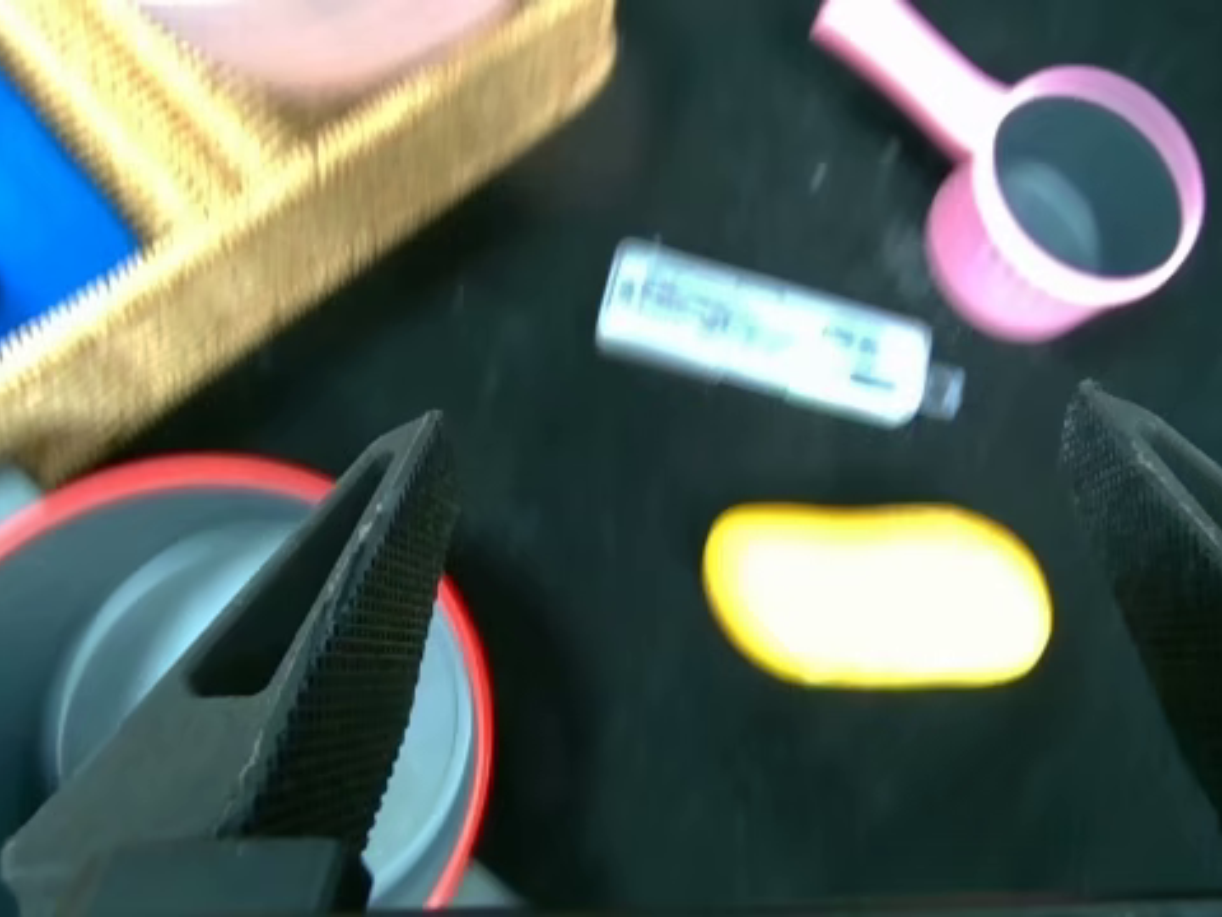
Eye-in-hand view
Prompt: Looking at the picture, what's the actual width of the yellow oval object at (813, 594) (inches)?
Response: Around 2.3 inches, I'd say.

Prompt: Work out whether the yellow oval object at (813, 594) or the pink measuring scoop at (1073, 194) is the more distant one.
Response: Probably the pink measuring scoop.

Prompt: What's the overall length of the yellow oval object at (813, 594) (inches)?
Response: 4.5 inches.

